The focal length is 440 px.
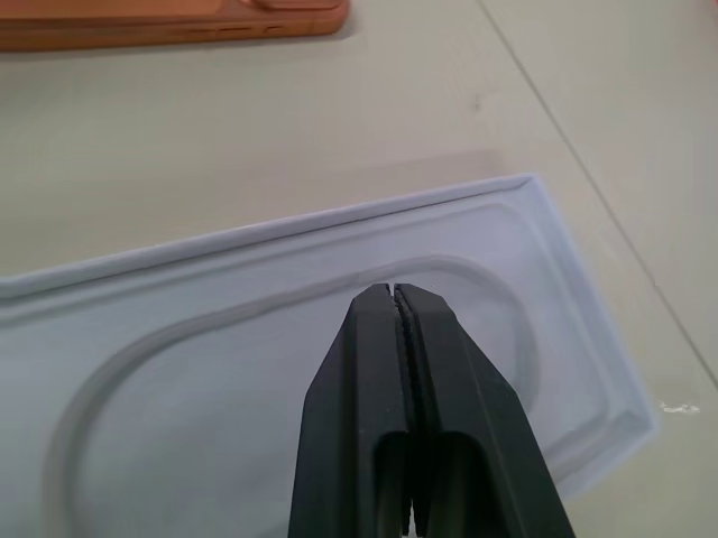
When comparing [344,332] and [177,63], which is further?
[177,63]

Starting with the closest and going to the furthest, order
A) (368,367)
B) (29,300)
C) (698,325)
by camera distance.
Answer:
1. (368,367)
2. (29,300)
3. (698,325)

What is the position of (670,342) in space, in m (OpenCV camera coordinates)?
(0.132, 0.031, 0.183)

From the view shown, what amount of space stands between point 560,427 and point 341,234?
3.39 inches

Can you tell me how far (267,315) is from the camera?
0.354 feet

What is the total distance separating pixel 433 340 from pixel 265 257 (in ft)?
0.188

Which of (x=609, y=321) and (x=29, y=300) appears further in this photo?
(x=609, y=321)

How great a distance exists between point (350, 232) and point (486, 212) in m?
0.053

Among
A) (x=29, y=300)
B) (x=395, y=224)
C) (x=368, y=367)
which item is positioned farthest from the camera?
(x=395, y=224)

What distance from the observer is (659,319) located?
185mm

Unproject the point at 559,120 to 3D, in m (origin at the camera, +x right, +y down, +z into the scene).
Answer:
(0.098, -0.070, 0.208)

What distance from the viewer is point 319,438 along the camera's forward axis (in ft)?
0.202

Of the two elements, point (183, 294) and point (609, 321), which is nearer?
point (183, 294)

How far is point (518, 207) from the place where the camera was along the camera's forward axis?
160mm

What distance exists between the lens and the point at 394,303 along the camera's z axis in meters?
0.085

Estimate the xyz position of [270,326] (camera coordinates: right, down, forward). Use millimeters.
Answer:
(-20, 14, 107)

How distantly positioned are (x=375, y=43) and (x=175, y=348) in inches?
5.74

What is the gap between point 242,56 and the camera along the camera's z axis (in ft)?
0.501

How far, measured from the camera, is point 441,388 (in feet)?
0.208

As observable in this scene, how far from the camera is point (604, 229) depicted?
0.632 feet

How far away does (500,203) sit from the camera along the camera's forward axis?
0.157 metres

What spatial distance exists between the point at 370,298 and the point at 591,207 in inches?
6.02

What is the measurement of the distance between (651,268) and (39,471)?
0.228 meters
